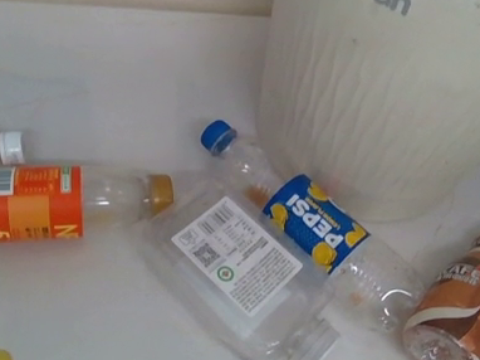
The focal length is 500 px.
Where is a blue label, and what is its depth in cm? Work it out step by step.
Position in the image: (300, 209)
Edge pixels: (280, 189), (348, 254)
Apparent size = √((348 - 280)² + (254 - 189)²) = 94 px
Physical size ≈ 7.6 cm
Depth = focal length · physical size / apparent size = 500 · 7.6 / 94 = 40.4 cm
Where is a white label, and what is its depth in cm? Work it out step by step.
Position in the image: (225, 243)
Edge pixels: (201, 217), (275, 291)
Apparent size = √((275 - 201)² + (291 - 217)²) = 105 px
Physical size ≈ 8.2 cm
Depth = focal length · physical size / apparent size = 500 · 8.2 / 105 = 39.0 cm
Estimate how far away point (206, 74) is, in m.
0.545
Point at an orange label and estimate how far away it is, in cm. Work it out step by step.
Position in the image: (21, 203)
Edge pixels: (25, 166), (28, 239)
Apparent size = √((28 - 25)² + (239 - 166)²) = 73 px
Physical size ≈ 5.6 cm
Depth = focal length · physical size / apparent size = 500 · 5.6 / 73 = 38.4 cm
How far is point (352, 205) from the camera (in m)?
0.448
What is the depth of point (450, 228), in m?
0.483
